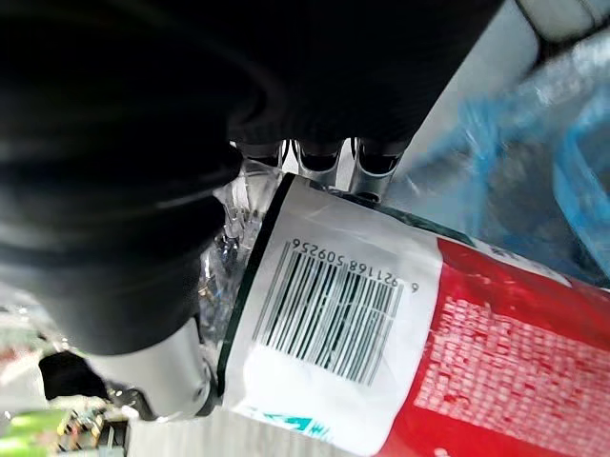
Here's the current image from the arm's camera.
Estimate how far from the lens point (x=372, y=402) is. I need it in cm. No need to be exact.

8 centimeters

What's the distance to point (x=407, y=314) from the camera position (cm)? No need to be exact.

8 centimeters

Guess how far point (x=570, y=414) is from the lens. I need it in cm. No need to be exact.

8 centimeters

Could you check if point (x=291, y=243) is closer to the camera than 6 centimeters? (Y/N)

N

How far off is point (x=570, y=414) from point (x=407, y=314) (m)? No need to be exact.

0.06 meters

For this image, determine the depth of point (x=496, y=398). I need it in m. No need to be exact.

0.08 meters

